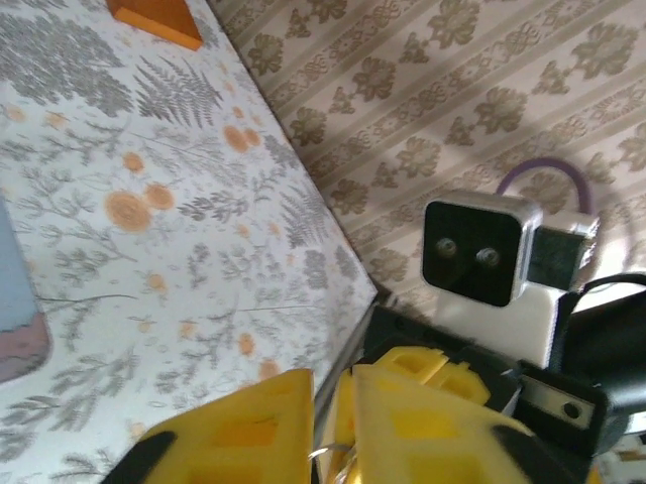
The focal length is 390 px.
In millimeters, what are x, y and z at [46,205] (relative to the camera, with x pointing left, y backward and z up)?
(204, -284, 27)

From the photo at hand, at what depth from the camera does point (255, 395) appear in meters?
0.077

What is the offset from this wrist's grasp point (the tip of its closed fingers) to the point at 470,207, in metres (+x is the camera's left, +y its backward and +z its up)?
(-0.056, -0.064, 0.049)

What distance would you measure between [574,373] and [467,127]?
460mm

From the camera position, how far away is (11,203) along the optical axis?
26.5cm

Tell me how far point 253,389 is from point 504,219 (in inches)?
4.57

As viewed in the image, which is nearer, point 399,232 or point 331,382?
point 331,382

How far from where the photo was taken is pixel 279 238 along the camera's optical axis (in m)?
0.502

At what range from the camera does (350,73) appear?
0.623m

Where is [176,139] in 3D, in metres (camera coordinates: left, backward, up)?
(0.163, -0.424, 0.112)

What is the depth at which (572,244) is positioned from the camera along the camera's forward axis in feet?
0.487

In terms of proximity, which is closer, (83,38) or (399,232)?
(83,38)

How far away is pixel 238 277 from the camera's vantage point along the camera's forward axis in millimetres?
413

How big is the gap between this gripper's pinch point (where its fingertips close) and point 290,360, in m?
0.344

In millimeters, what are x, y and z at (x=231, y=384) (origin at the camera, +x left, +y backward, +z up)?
(84, -348, -126)

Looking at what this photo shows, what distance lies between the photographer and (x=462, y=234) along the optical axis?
6.42 inches

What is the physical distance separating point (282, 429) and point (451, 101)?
604 millimetres

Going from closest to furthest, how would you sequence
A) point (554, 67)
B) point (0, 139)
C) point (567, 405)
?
point (567, 405), point (0, 139), point (554, 67)

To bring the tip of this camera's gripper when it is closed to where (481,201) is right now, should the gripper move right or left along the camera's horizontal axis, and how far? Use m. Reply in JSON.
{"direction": "right", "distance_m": 0.062}

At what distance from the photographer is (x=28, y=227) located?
26.8 centimetres

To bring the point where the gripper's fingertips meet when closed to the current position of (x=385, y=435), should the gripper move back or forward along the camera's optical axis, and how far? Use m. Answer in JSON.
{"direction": "back", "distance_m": 0.032}

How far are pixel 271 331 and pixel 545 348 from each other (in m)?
0.297

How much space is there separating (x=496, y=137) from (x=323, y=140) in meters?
0.274

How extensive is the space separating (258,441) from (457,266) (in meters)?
0.122

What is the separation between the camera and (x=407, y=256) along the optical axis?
68.4cm

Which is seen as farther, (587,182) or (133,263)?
(587,182)

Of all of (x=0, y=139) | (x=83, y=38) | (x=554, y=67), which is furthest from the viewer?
(x=554, y=67)
